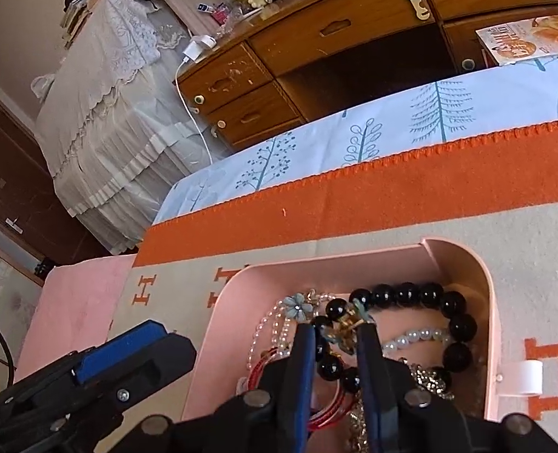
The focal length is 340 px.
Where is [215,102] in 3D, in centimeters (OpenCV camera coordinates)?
(-22.8, -42.0, 108.0)

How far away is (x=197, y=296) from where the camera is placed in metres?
0.332

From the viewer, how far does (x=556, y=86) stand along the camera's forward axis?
0.202m

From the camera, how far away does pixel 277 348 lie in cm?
22.4

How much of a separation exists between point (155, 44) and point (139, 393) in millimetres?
1308

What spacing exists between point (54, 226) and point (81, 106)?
6.422 ft

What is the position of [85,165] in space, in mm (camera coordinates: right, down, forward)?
(-1019, -325, 1523)

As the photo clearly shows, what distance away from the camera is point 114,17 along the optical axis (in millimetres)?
997

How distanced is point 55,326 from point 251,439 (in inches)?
54.84

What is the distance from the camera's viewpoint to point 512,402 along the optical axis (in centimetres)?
11.7

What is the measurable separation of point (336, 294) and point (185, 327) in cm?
17.4

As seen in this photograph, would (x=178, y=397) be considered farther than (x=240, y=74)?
No

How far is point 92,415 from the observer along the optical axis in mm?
96

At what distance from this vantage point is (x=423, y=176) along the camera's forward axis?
0.239 meters

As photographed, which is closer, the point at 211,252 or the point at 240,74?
the point at 211,252

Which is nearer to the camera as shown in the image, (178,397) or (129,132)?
(178,397)

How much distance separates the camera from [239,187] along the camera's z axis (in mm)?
412
